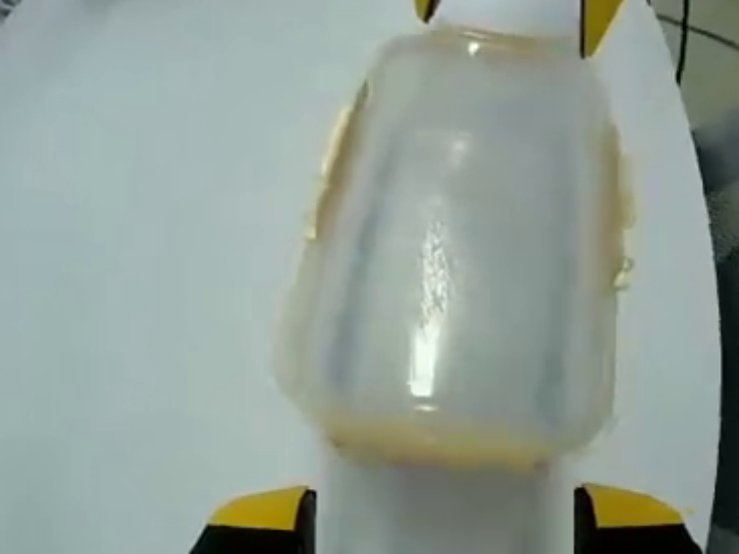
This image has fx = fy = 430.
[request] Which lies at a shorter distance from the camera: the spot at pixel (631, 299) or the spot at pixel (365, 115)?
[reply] The spot at pixel (631, 299).
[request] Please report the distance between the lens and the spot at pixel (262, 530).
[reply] Around 8.4 cm.
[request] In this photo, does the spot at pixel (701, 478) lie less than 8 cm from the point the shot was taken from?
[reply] No.
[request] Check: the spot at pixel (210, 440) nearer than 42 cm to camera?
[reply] Yes.
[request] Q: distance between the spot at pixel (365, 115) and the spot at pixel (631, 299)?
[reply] Around 19.1 cm.
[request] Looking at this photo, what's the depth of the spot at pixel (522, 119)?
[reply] Around 24.2 cm.
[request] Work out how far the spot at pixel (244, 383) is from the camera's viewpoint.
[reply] Around 20.7 cm.
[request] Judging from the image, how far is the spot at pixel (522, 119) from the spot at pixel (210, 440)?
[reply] Around 25.7 cm.
